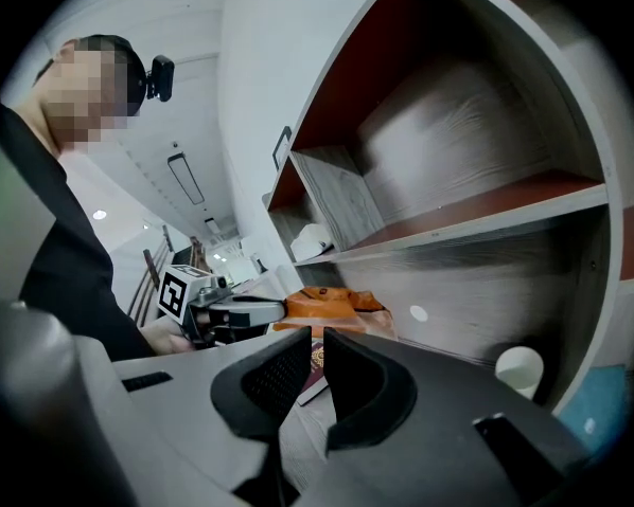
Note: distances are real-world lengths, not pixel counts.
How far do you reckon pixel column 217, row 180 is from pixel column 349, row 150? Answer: 298.6 cm
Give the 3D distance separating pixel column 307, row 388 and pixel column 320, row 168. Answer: 51.8 cm
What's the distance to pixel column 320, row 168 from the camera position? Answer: 27.4 cm
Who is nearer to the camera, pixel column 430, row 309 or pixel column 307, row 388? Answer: Pixel column 430, row 309
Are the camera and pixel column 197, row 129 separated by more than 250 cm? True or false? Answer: False
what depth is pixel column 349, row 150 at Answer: 30.5 cm
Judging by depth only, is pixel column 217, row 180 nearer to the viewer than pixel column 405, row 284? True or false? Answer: False
